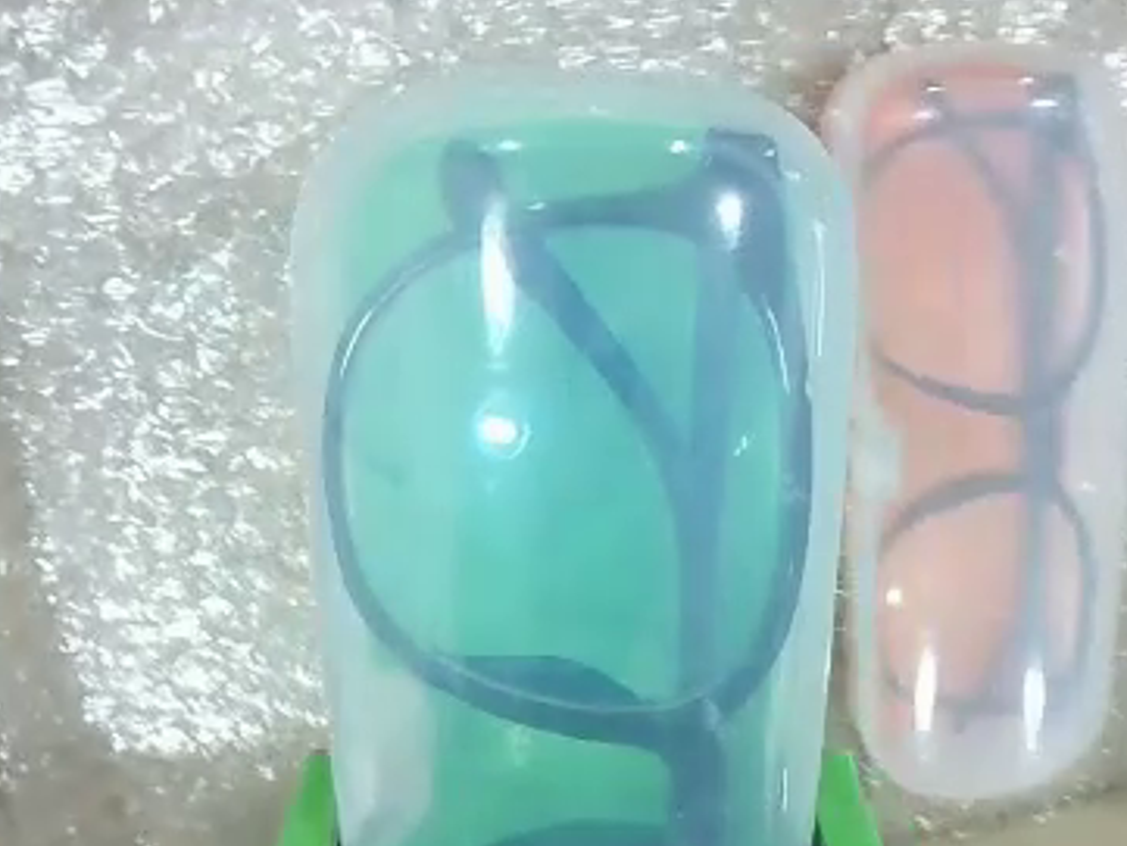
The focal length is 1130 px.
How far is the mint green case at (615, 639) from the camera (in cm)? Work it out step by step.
Real size ≈ 5.2 cm
Endpoints: (326, 639), (825, 639)
Apparent size = 825 - 326 = 499 px
Depth = focal length * real size / apparent size = 1130 * 5.2 / 499 = 11.8 cm
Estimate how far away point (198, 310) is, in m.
0.204
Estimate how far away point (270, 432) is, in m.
0.218
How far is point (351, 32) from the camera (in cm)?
19.0
